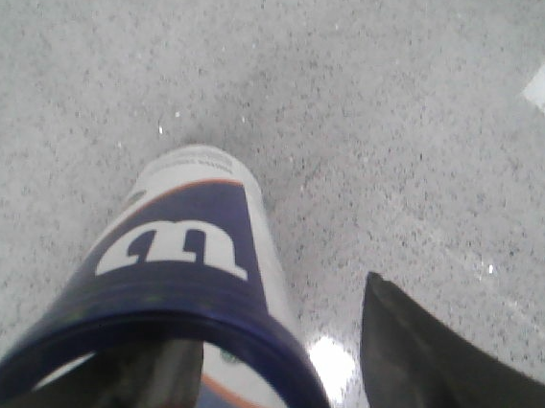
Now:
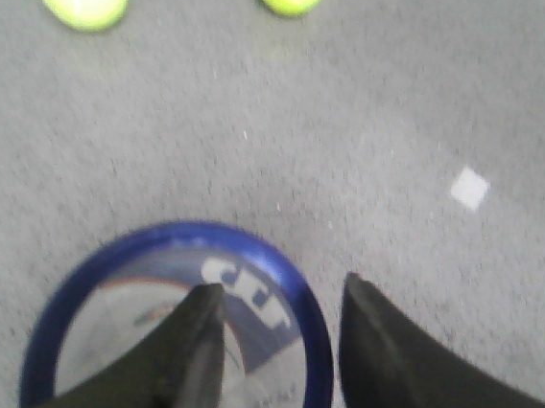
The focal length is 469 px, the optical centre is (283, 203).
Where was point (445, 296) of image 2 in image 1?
[515, 127]
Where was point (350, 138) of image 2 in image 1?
out of view
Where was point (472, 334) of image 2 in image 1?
[541, 167]
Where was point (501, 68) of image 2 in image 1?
out of view
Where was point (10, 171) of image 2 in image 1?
out of view
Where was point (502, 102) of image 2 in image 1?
out of view
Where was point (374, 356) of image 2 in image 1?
on the gripper
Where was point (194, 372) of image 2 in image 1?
on the gripper
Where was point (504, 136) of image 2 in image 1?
out of view
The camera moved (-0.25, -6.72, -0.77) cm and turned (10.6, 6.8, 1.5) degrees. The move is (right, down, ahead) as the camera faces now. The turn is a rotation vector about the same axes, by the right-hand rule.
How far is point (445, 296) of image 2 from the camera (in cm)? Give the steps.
Same point in image 1: (515, 127)
Lens distortion: small
Without the rotation = (515, 127) rotated by (-10.6, -6.8, -1.5) degrees = (446, 211)
Parallax in y = 211 - 296 = -85 px
Pixels from centre = 211 - 203 = 8 px
Depth = (focal length * move down - pixels from centre * move ahead) / parallax = (469 * (-6.72) - 8 * (-0.77)) / (-85) = (-3151.68 - (-6.16)) / (-85) = -3145.52 / (-85) = 37.0 cm
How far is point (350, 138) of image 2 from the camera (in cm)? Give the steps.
Same point in image 1: out of view, so can't triangulate
Depth by eye: about 42.0 cm
